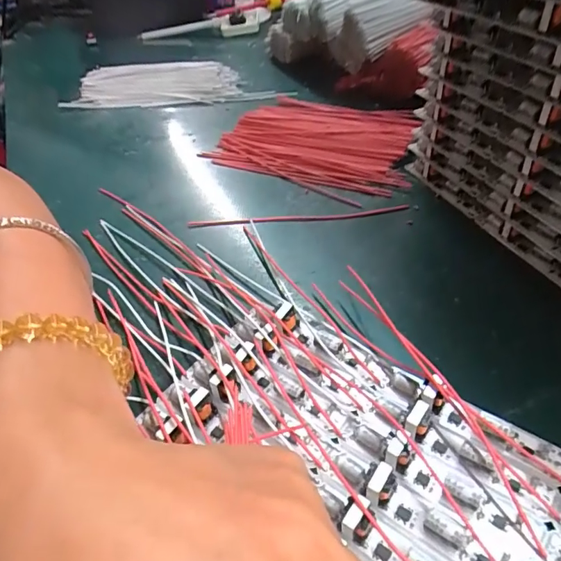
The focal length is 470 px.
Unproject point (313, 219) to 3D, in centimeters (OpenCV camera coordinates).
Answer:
(2.1, -3.9, 30.3)

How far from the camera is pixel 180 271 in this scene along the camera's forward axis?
27.3cm

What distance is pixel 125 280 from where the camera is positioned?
0.900ft

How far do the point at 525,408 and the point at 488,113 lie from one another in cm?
15.5

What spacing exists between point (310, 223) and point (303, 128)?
0.114 metres

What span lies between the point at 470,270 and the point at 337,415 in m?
0.120

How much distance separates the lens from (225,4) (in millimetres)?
659

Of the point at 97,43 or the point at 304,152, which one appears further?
the point at 97,43

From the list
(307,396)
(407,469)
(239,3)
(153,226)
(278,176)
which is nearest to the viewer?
(407,469)

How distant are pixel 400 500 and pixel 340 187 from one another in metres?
0.217

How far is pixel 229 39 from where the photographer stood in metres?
0.601

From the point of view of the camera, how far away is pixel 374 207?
0.307m

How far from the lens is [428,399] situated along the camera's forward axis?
18.4cm

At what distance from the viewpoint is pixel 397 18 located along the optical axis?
15.82 inches

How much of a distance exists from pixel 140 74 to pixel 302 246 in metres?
0.360

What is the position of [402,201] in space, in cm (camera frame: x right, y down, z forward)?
(8.0, -5.2, 30.6)

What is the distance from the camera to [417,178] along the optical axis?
0.322 m

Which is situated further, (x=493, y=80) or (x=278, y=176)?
(x=278, y=176)

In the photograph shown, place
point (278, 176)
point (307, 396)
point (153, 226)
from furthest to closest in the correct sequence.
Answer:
point (278, 176) > point (153, 226) > point (307, 396)

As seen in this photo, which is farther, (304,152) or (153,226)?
(304,152)

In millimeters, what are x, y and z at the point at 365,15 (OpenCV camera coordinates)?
(74, -230, 404)

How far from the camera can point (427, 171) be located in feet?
1.039

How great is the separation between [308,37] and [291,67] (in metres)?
0.039
